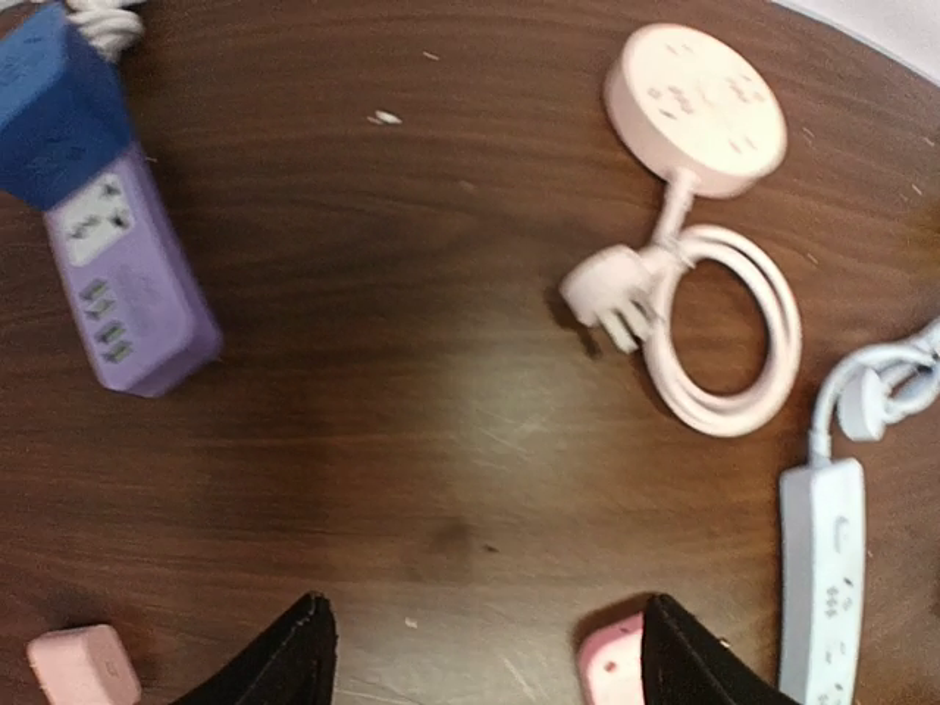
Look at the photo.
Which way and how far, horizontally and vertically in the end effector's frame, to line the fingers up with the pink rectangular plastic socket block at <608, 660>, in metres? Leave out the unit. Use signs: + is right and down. [+0.05, +0.11]
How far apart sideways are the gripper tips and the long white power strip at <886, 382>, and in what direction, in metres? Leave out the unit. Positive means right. +0.23
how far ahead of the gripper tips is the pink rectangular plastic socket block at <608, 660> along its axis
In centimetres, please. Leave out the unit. 6
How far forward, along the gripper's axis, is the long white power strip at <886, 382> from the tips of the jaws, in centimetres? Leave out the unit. 14
